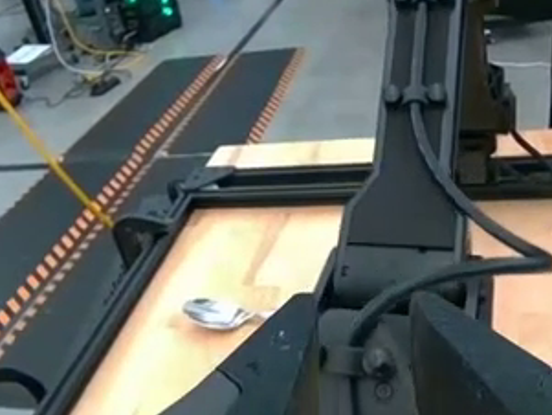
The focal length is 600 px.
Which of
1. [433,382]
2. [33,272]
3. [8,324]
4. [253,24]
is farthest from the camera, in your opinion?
[253,24]

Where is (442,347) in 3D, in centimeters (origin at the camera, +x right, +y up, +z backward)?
(2.4, -2.1, -8.5)

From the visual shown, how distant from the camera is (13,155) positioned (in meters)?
3.402

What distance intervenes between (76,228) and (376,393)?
2.509m

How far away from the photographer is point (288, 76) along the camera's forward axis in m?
3.666

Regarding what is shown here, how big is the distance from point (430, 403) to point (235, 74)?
12.764ft

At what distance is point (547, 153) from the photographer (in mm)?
769

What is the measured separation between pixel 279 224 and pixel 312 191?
6.5cm

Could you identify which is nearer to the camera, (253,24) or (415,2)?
(415,2)

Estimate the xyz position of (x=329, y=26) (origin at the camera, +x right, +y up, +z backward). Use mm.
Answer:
(397, 1323, -4386)

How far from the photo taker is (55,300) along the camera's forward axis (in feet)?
7.050

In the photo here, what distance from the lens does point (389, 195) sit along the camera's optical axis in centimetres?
29.6

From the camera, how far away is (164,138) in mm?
3199

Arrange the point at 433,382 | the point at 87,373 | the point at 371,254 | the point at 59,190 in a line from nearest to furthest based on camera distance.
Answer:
the point at 433,382 < the point at 371,254 < the point at 87,373 < the point at 59,190

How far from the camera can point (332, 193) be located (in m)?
0.756

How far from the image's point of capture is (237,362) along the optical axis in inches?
3.02

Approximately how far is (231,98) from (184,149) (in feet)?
2.046

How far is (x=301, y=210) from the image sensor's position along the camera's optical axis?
2.504ft

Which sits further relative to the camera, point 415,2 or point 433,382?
point 415,2

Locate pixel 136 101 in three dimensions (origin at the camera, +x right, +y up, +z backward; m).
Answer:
(-0.854, 0.649, -3.757)

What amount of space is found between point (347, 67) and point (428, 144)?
3.433 metres

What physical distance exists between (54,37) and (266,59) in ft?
5.758
